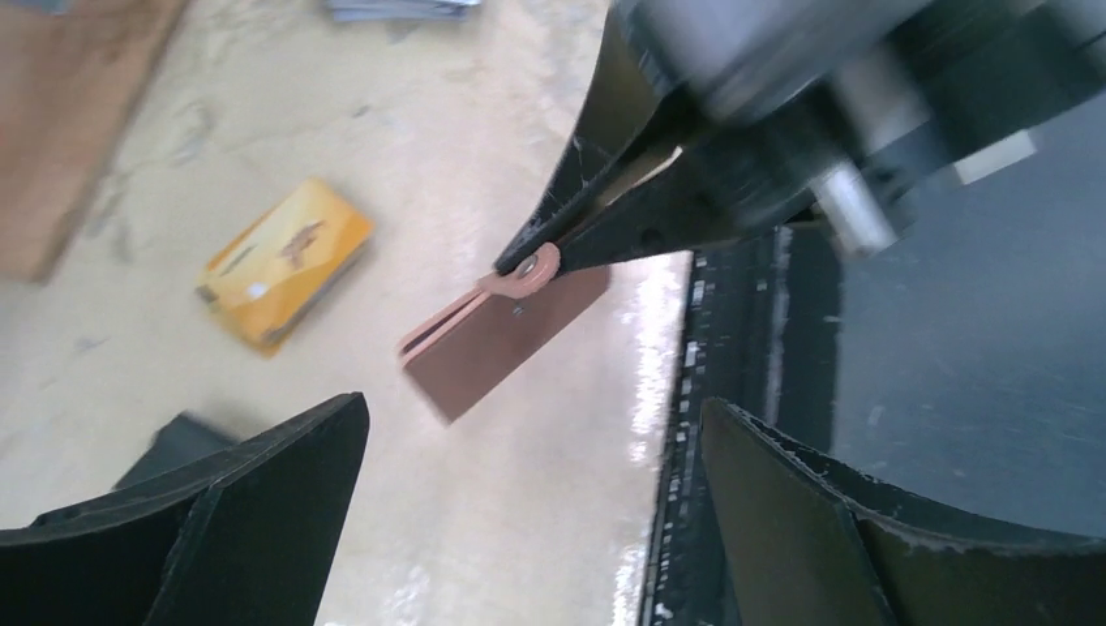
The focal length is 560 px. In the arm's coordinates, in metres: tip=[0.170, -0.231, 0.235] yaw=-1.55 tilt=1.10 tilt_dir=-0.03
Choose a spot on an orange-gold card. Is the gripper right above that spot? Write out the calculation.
Orange-gold card: at (270, 274)
Going straight down, the gripper lands at: (510, 441)
Error right in the image ~ -0.148 m
Error up in the image ~ 0.095 m
Image right, in the arm's axes = (cos(yaw), sin(yaw)) = (cos(-1.55), sin(-1.55)) = (0.021, -1.000)
Image up, in the arm's axes = (-sin(yaw), cos(yaw)) = (1.000, 0.021)
Move = error right * image right + error up * image up = -0.148 * (0.021, -1.000) + 0.095 * (1.000, 0.021) = (0.092, 0.150) m
New position = tip + move = (0.170, -0.231) + (0.092, 0.150) = (0.262, -0.081) m
Distance to move = sqrt(0.092**2 + 0.150**2) = 0.176 m
Lined up (within 0.02 m)? 0.176 >= 0.02, so no
